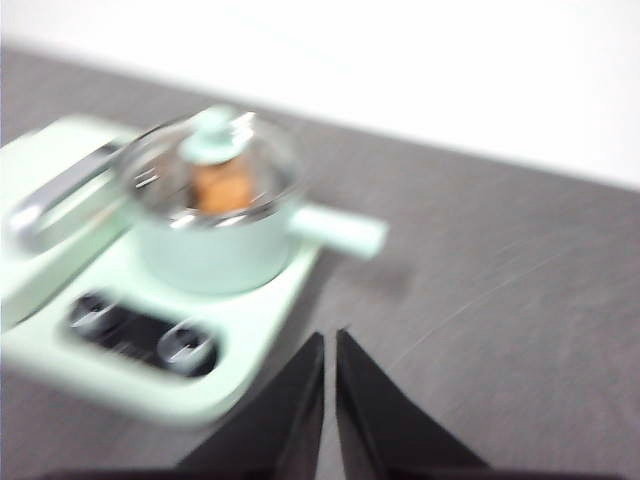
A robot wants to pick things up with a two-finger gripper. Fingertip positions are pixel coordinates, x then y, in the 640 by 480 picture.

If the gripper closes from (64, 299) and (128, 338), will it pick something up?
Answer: Yes

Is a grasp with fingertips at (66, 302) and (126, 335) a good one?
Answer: Yes

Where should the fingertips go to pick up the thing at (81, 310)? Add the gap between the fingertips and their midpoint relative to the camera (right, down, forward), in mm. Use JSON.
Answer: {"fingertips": [[61, 295], [133, 341]], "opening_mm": 81, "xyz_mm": [-186, 64, 363]}

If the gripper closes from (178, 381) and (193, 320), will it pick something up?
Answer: Yes

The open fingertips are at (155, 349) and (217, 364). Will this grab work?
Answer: Yes

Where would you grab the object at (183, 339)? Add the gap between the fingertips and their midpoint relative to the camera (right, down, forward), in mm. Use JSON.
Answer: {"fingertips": [[152, 358], [226, 340]], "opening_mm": 55, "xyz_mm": [-107, 86, 350]}

